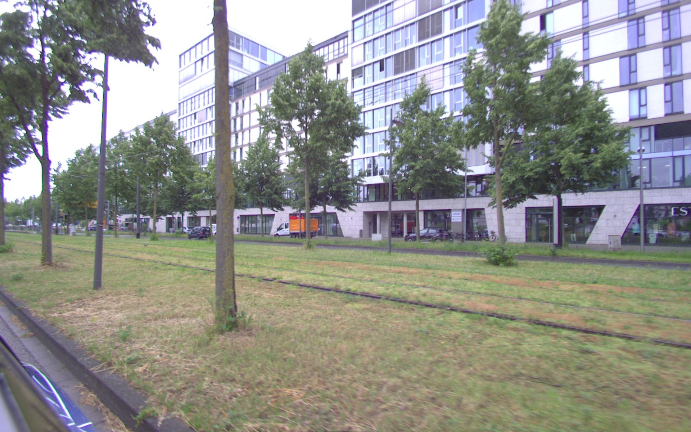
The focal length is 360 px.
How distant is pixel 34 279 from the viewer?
820 centimetres

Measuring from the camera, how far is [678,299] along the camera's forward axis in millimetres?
6113

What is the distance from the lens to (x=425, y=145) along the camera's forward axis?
25.6 metres

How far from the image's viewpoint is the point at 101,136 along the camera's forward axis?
24.7 ft

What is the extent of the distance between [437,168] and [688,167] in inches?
807

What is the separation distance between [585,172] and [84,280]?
21.9m

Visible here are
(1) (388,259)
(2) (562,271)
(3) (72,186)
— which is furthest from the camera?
(3) (72,186)

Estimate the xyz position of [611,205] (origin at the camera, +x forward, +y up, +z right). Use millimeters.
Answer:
(30779, 814, 23249)

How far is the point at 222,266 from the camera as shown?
1132 cm

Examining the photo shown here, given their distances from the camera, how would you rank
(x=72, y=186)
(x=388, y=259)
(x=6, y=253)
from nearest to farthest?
(x=388, y=259), (x=6, y=253), (x=72, y=186)

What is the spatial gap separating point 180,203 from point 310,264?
5101 cm

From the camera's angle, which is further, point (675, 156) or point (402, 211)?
point (402, 211)

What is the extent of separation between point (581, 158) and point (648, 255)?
17.8 ft

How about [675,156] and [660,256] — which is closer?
[660,256]

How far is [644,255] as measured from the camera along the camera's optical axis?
16867 millimetres

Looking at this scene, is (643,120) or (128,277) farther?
(643,120)

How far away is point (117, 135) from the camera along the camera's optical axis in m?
39.4

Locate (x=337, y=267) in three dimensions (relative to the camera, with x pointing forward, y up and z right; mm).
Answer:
(10808, -1548, -70)

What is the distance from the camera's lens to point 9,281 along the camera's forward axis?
25.9 ft

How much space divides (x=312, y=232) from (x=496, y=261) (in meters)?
29.3

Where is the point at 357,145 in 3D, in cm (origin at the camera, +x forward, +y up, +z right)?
(1812, 338, 90)

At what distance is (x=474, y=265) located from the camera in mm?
12160

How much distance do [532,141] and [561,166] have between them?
239cm
